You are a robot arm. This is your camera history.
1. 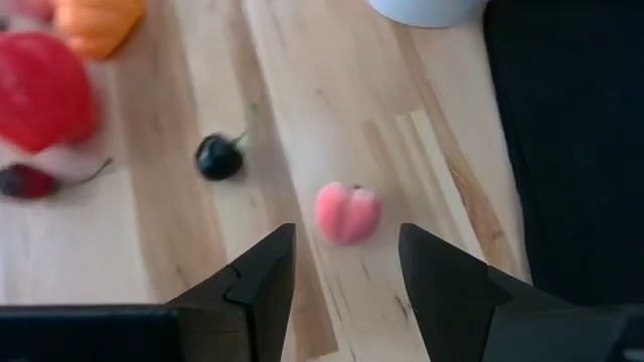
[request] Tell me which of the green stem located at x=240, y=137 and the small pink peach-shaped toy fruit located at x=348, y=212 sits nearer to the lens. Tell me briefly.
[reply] The small pink peach-shaped toy fruit is nearer the lens.
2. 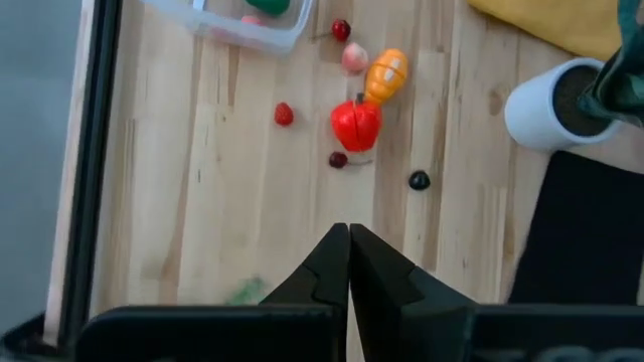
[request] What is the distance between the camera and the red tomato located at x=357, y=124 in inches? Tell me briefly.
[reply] It's roughly 14.0 in from the lens.
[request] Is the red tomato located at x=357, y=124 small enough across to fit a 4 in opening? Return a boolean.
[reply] true
